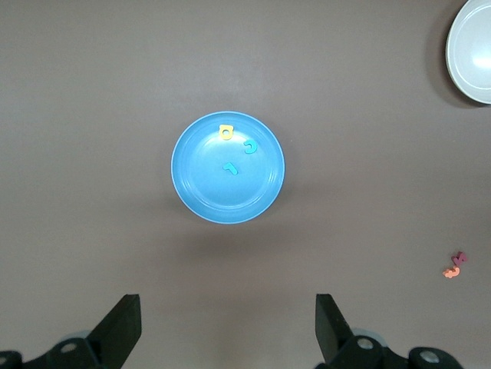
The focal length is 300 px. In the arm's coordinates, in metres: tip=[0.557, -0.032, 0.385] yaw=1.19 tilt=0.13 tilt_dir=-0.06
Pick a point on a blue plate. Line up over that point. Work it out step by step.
Blue plate: at (222, 201)
Spot straight below the gripper: (233, 178)
Error right in the picture: about -0.021 m
Error up in the picture: about -0.041 m
Picture right, in the arm's axes = (cos(yaw), sin(yaw)) = (cos(1.19), sin(1.19)) = (0.372, 0.928)
Picture up, in the arm's axes = (-sin(yaw), cos(yaw)) = (-0.928, 0.372)
Move = error right * picture right + error up * picture up = -0.021 * (0.372, 0.928) + (-0.041) * (-0.928, 0.372) = (0.030, -0.035) m
New position = tip + move = (0.557, -0.032) + (0.030, -0.035) = (0.587, -0.067) m
Distance to move = sqrt(0.030^2 + (-0.035)^2) = 0.046 m
Lined up already (within 0.02 m)? 0.046 >= 0.02, so no
